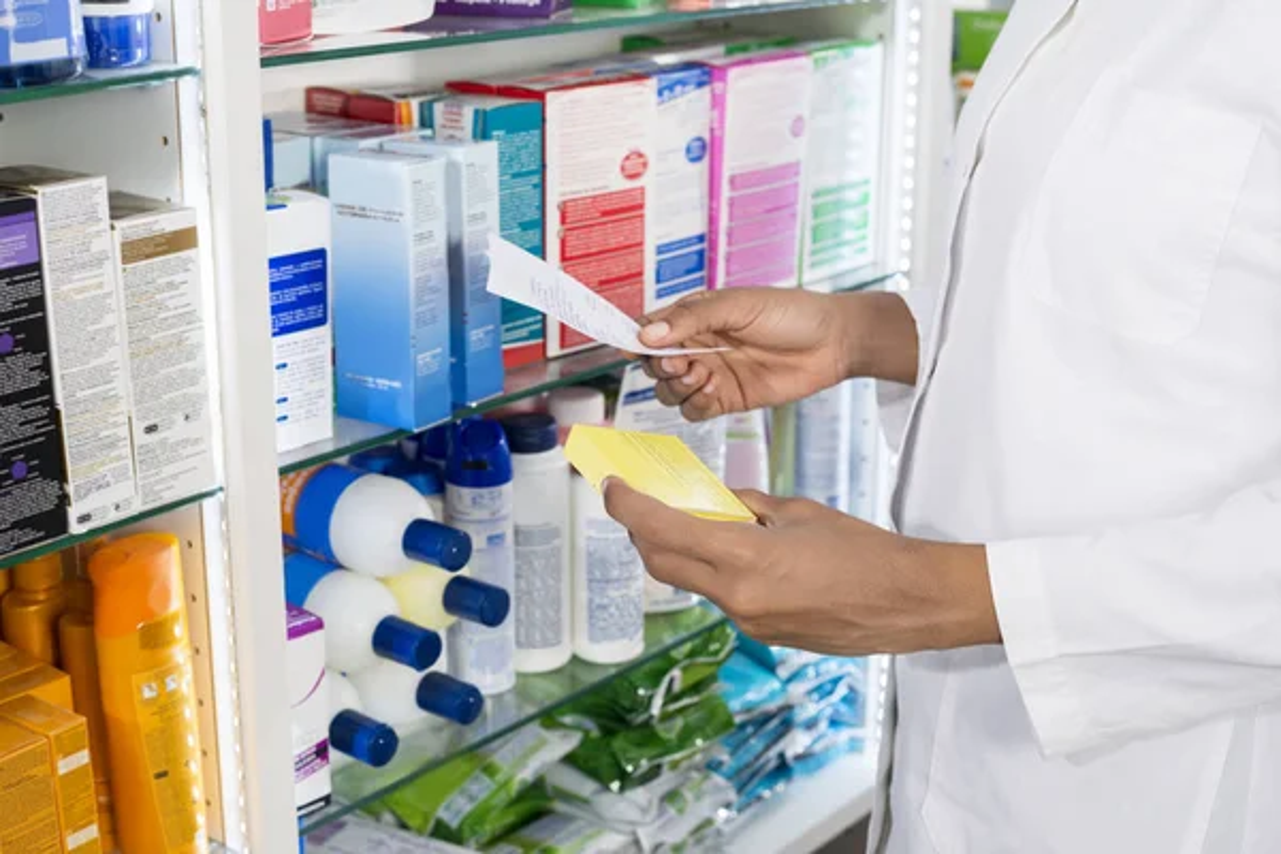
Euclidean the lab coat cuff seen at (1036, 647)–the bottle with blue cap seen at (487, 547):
1.7 ft
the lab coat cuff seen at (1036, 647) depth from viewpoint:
4.5 ft
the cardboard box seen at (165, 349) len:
0.5 ft
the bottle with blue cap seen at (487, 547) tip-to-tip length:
0.6 ft
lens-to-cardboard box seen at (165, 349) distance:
4.7 ft
